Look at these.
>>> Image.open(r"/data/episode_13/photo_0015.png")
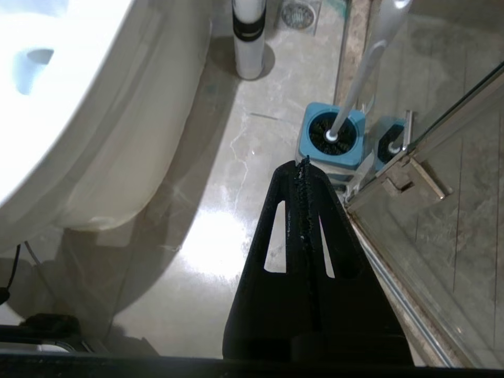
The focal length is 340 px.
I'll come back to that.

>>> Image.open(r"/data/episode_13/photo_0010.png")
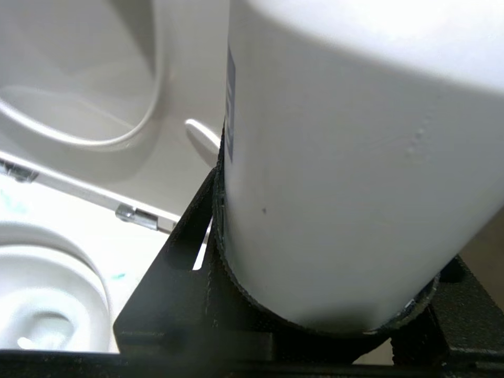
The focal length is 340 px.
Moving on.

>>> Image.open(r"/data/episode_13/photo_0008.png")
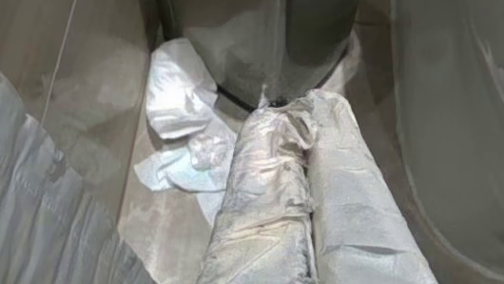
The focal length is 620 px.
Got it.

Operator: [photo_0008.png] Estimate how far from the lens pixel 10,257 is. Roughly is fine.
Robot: 24 centimeters
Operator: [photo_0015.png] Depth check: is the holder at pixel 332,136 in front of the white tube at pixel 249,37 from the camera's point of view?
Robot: Yes
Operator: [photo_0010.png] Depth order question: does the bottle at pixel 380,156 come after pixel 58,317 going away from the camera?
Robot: No
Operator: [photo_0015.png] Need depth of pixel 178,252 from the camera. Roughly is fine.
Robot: 66 centimeters
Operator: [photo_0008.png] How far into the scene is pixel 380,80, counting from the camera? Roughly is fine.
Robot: 84 centimeters
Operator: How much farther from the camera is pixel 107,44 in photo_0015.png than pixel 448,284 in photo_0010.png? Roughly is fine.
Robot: 24 centimeters
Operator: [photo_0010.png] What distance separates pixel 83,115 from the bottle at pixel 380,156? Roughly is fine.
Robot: 38 centimeters
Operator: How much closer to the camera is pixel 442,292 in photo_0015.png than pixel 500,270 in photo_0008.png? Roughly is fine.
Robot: 13 centimeters
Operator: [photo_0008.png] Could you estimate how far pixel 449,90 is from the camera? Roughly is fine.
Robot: 68 centimeters
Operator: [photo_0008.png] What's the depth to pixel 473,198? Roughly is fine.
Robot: 68 centimeters
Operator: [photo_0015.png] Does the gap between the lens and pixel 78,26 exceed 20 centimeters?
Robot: Yes
